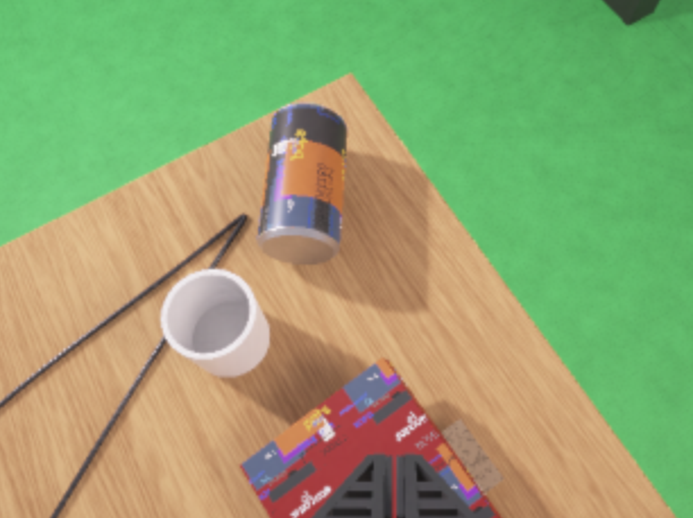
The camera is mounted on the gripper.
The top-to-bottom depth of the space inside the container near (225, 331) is 6 cm.
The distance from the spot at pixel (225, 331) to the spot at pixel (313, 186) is 14 cm.
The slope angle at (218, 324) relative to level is 0 deg.
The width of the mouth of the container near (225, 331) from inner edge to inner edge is 6 cm.
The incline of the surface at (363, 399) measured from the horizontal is 13 deg.
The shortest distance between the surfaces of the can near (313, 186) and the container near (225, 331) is 4 cm.
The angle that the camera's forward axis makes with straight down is 24 deg.
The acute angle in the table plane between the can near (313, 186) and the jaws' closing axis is 88 deg.
